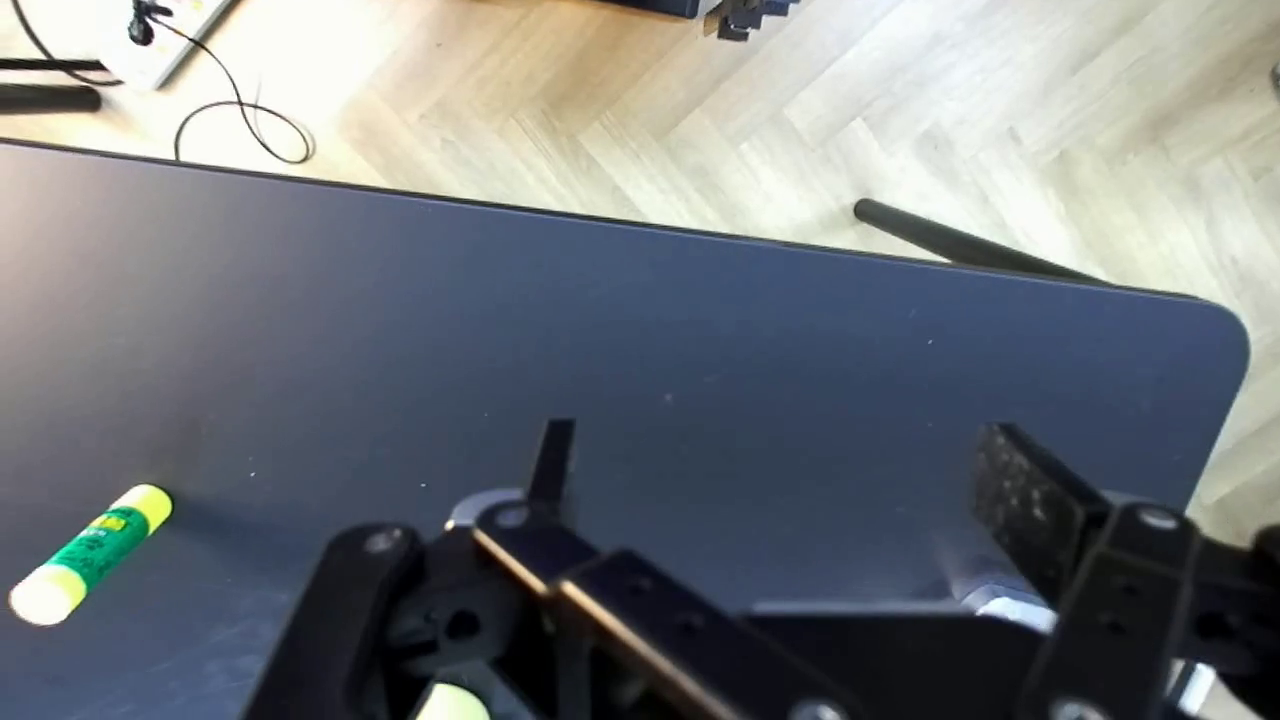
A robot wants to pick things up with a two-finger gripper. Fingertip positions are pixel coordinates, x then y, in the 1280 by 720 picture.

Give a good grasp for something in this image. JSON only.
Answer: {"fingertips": [[38, 544], [111, 596]]}

